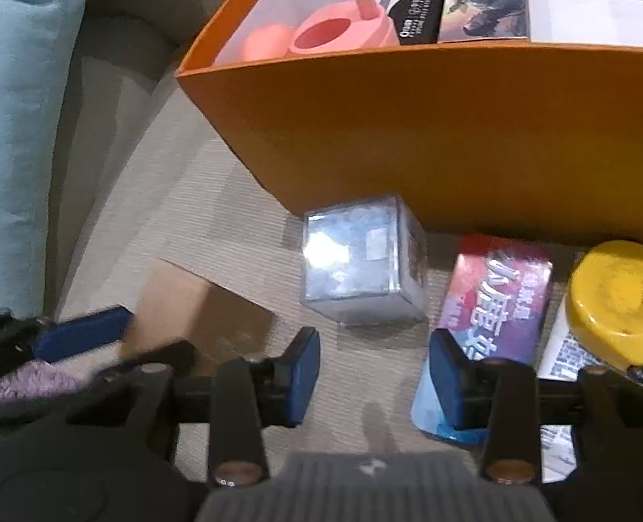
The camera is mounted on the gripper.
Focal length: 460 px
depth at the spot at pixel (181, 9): 16.1 in
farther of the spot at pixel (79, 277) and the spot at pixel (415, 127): The spot at pixel (79, 277)
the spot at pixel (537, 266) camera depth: 7.4 in
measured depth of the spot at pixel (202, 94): 7.5 in
